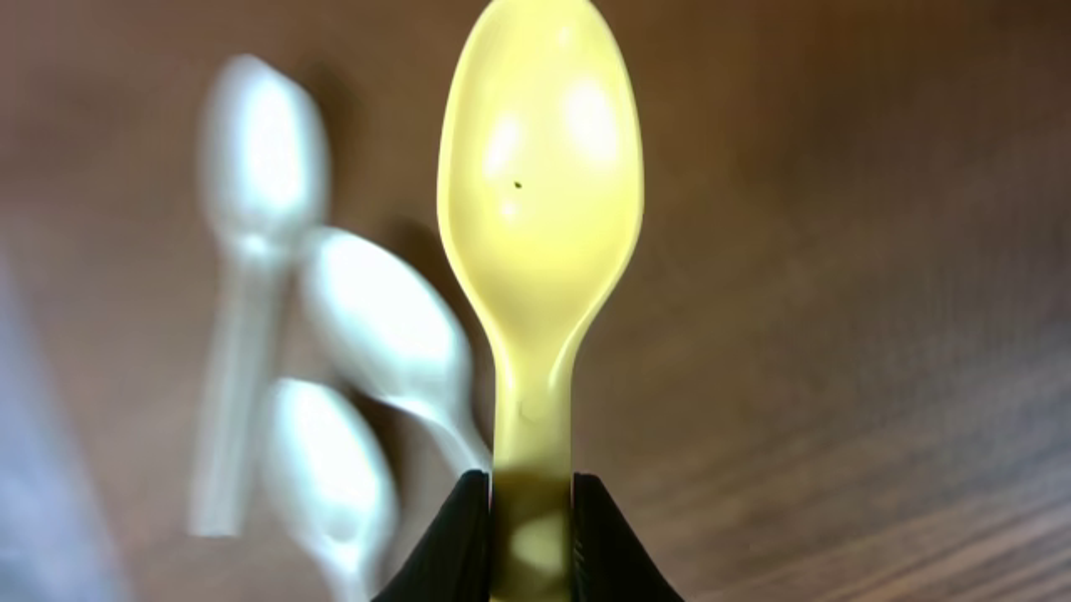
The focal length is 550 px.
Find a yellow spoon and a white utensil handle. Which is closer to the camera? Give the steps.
Yellow spoon: pixel (541, 156), depth ≈ 9.9 cm
White utensil handle: pixel (255, 273), depth ≈ 18.3 cm
Depths: 9.9 < 18.3
Closer: yellow spoon
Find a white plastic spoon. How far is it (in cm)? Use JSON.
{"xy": [328, 482], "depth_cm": 17.6}
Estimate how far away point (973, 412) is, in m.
0.14
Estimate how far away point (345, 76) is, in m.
0.17
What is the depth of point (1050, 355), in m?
0.13
